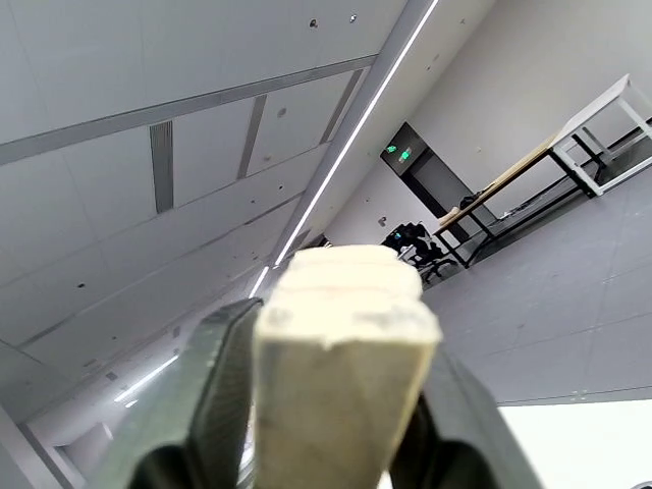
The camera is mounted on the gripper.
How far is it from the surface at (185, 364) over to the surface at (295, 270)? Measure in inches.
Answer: It comes to 1.3 inches.
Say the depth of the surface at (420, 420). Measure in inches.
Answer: 2.5 inches or so.
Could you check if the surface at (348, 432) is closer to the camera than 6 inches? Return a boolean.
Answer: True
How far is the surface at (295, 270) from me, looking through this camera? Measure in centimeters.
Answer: Depth: 8.1 centimeters.
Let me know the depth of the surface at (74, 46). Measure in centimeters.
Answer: I'd say 130.2 centimeters.
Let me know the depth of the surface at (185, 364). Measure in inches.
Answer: It's 2.6 inches away.
